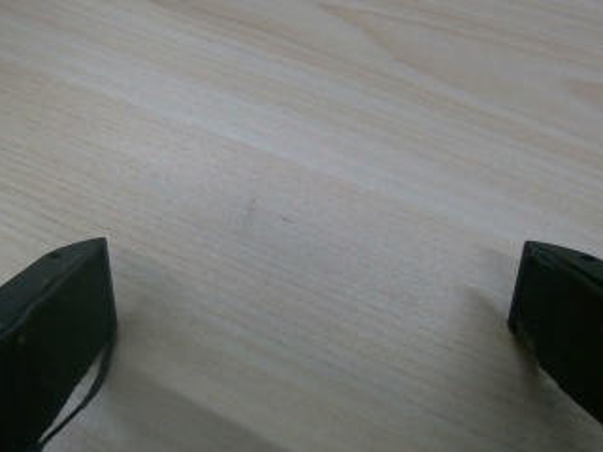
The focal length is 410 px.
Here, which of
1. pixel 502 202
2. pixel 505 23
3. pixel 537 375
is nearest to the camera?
pixel 537 375

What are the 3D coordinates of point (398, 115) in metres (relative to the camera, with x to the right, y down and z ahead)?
(0.030, -0.034, 0.130)

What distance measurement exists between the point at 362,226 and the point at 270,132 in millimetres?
41

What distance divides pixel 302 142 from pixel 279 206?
0.91 inches

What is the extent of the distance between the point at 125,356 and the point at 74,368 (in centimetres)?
2.7

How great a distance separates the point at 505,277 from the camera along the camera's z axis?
10.8 cm

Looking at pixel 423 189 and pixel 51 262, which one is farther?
pixel 423 189

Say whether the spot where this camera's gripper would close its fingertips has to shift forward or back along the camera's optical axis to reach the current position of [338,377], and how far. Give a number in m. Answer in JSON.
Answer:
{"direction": "back", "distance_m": 0.018}

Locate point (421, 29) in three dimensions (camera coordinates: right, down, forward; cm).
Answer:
(4.2, -7.0, 14.9)

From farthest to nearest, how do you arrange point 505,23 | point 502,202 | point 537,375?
point 505,23
point 502,202
point 537,375

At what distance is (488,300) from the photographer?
10.5 cm

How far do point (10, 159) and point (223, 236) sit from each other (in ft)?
0.228

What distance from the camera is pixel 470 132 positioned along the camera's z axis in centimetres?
12.9

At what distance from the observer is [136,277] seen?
0.334 ft

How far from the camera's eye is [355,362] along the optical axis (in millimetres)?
96

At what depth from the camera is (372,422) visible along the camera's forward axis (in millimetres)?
91

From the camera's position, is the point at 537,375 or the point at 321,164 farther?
the point at 321,164

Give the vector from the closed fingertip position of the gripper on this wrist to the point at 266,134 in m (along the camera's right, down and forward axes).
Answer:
(-0.012, -0.034, 0.011)

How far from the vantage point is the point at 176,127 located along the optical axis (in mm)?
123

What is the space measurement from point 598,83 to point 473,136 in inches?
2.00

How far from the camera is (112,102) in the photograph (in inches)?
4.98

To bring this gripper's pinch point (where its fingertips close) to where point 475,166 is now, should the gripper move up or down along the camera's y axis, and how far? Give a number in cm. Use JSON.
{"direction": "up", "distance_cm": 2.4}

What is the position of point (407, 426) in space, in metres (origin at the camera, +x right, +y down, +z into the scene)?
(0.023, 0.044, 0.091)

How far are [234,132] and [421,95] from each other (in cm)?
6.1

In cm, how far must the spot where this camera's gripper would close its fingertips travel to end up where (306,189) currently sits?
1.7

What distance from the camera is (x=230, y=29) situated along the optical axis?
144mm
